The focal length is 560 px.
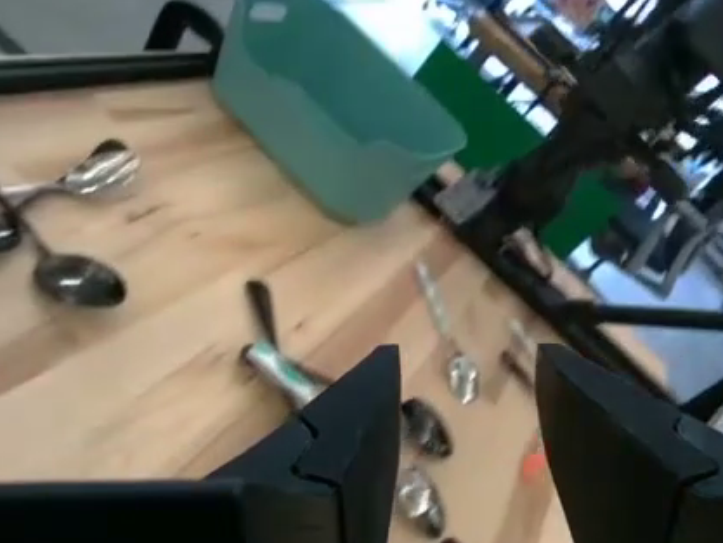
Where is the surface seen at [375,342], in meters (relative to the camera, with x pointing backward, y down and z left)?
(-0.525, 0.066, -0.014)

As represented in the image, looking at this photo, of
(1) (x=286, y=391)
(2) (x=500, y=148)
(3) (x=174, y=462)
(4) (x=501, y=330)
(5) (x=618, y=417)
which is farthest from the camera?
(2) (x=500, y=148)

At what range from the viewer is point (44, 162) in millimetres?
460

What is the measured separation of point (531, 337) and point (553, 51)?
356 mm

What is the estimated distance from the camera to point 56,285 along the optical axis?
37.7cm

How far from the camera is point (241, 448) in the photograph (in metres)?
0.387

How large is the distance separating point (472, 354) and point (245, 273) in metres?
0.254

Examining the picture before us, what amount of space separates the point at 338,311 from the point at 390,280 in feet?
0.319

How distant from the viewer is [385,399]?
0.267 ft

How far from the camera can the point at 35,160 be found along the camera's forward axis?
457 mm

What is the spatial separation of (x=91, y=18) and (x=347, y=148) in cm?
198.8

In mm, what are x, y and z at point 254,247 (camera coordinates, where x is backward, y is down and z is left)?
(-523, -22, 96)

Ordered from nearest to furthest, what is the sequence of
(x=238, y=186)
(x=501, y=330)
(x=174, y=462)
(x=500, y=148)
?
(x=174, y=462) → (x=238, y=186) → (x=501, y=330) → (x=500, y=148)

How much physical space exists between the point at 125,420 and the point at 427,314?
325 millimetres

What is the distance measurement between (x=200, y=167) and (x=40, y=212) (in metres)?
0.161

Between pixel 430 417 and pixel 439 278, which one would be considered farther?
pixel 439 278

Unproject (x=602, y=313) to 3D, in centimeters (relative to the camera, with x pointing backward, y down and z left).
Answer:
(-68.7, 5.3, -30.7)

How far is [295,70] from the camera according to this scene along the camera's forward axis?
733 millimetres

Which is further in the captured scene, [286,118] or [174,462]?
[286,118]

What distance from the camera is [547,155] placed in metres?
0.644

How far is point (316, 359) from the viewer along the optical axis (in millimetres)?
473

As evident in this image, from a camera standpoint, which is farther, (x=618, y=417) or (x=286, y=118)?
(x=286, y=118)

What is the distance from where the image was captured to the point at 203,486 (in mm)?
37
